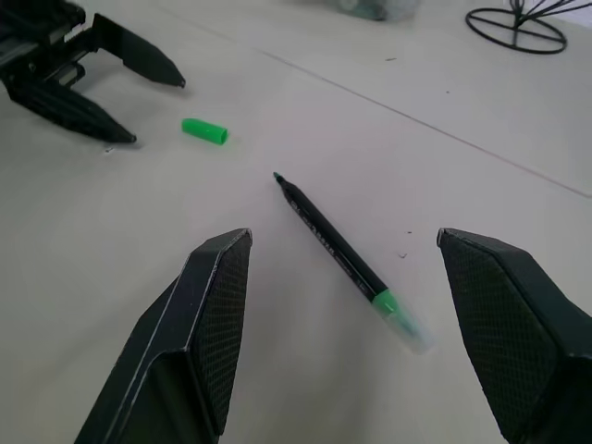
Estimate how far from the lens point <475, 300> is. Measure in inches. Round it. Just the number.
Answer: 3
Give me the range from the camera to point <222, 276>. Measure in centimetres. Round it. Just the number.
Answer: 7
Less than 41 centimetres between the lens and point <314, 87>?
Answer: yes
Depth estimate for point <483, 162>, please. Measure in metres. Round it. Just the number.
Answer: 0.27
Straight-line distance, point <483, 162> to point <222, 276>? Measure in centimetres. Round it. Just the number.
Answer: 26
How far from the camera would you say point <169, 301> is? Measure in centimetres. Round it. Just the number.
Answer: 7
